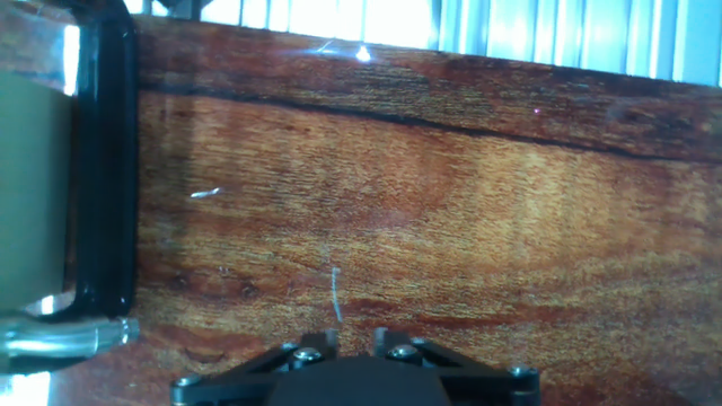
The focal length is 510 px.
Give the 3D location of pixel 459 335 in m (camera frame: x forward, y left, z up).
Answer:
(0.426, -0.080, -0.115)

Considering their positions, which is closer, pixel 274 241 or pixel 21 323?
pixel 21 323

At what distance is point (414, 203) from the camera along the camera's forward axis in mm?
426

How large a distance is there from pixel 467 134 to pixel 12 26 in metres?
0.389

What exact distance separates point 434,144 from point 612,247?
171mm

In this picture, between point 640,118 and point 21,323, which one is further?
point 640,118

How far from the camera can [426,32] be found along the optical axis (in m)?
0.427

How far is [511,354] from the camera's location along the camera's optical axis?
1.401 feet

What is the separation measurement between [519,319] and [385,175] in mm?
165

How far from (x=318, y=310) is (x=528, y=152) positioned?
0.721ft

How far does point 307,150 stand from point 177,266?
0.476ft

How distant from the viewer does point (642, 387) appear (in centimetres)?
42.8

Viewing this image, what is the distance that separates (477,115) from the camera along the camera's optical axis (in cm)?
42.6

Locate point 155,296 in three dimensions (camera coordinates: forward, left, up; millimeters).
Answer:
(426, 174, -81)

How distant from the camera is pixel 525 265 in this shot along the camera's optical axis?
16.81 inches

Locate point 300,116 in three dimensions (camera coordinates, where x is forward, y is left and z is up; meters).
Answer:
(0.425, 0.053, 0.068)

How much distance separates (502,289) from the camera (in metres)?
0.427

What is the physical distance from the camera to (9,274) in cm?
34.6

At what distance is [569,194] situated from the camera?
42.7 centimetres

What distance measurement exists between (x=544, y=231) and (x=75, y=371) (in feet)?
1.339
